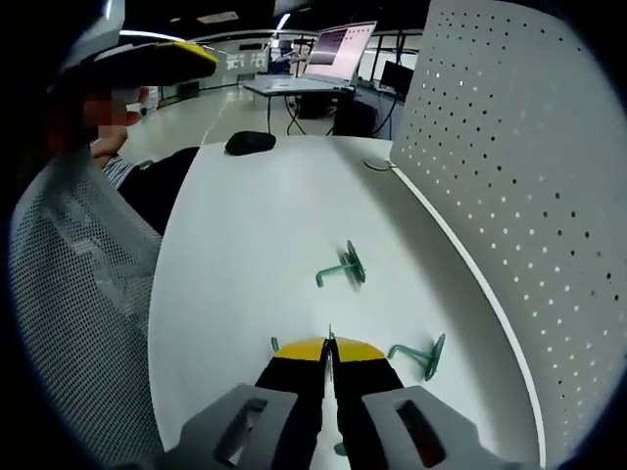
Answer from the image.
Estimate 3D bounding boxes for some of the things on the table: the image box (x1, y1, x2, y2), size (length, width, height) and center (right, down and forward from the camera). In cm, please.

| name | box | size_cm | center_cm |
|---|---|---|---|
| green plastic hook | [315, 241, 365, 288] | [4.3, 3.7, 1.5] | [2.4, 2.8, 19.5] |

